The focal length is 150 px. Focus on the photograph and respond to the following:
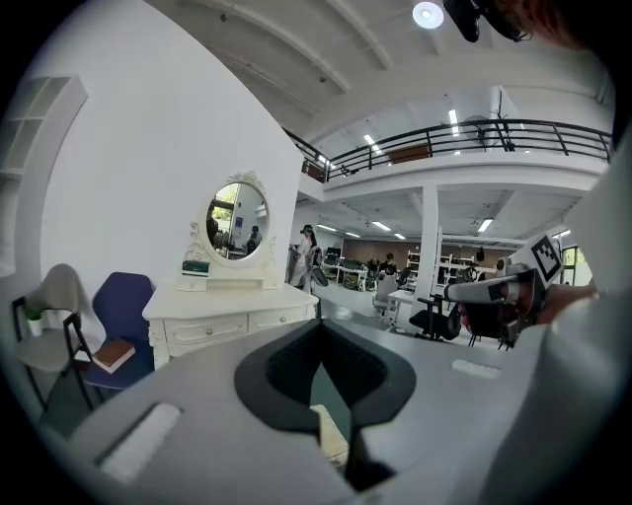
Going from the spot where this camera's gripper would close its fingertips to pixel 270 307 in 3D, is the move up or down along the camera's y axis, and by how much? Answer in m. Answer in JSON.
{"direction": "down", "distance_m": 0.240}

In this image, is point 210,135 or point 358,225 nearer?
point 210,135

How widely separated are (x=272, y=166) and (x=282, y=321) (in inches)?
45.17

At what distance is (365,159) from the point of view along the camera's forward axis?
9.782 feet

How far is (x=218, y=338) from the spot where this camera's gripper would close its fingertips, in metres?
0.740

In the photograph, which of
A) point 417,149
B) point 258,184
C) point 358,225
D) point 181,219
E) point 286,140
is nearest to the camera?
point 181,219

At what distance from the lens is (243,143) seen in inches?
35.11

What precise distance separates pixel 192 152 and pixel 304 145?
3.152 m

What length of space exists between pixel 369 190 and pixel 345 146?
3.407 meters

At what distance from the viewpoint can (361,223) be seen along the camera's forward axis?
4.901 metres

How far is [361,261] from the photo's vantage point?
547.0cm

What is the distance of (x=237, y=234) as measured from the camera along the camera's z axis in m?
0.978

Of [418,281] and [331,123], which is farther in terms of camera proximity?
[331,123]

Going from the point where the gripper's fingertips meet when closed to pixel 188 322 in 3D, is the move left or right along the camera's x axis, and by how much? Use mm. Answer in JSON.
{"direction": "left", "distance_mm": 542}

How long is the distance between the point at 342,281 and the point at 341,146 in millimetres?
5334

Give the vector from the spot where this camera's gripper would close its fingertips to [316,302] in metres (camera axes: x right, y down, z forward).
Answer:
(-0.019, 0.289, 0.867)

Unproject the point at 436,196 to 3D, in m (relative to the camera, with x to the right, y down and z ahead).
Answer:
(1.805, -0.839, 1.842)

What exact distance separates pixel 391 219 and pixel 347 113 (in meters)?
3.542

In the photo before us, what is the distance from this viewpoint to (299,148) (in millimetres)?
3162

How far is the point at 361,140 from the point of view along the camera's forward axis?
457.0 centimetres

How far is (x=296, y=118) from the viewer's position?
4.227m

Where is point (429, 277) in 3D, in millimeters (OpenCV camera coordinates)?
(1589, 372, 1839)

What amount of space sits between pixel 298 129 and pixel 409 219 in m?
5.062

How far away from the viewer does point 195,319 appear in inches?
19.13

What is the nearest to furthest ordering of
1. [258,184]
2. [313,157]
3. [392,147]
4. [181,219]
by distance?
[181,219] < [258,184] < [392,147] < [313,157]

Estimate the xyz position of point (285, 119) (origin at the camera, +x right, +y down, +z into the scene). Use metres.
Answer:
(-1.137, -4.671, 4.189)

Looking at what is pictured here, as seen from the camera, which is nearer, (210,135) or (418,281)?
(210,135)
